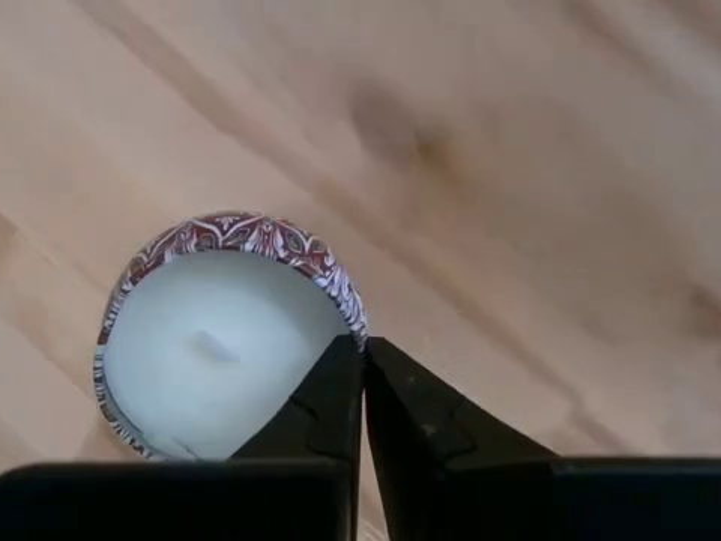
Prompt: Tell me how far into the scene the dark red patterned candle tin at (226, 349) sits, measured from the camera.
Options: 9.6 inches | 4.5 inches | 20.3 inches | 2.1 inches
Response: 4.5 inches

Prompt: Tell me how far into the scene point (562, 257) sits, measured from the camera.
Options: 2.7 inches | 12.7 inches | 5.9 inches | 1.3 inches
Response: 5.9 inches

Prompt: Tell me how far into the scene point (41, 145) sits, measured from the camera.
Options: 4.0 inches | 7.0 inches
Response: 7.0 inches

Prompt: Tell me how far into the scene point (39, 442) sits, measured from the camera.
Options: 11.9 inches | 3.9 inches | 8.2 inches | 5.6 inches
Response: 8.2 inches

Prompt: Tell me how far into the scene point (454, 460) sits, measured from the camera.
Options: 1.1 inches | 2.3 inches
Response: 2.3 inches

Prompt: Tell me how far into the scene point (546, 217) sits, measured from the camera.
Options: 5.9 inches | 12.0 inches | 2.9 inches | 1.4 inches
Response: 5.9 inches

